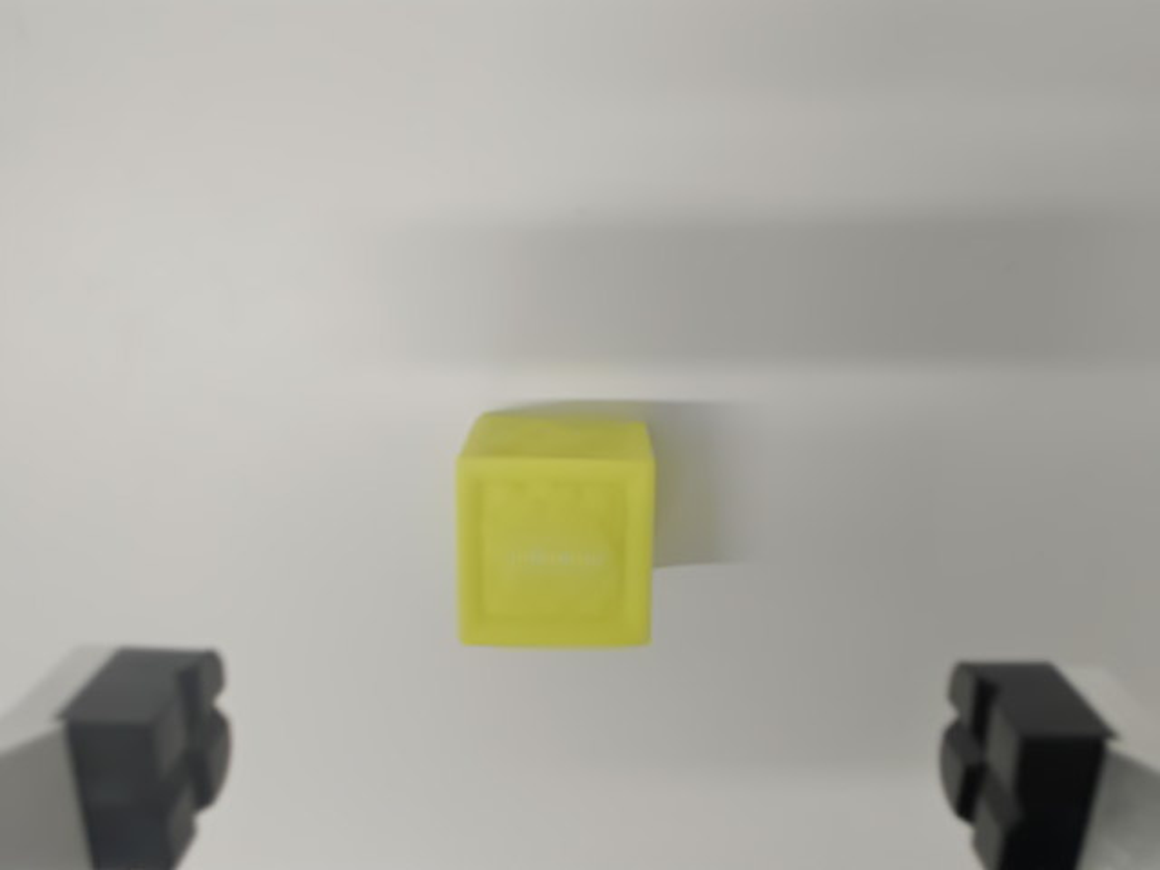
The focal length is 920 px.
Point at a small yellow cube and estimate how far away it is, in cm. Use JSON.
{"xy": [557, 493], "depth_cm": 24.6}
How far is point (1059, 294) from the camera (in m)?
0.277
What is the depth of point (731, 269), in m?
0.277
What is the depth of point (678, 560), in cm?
30.2
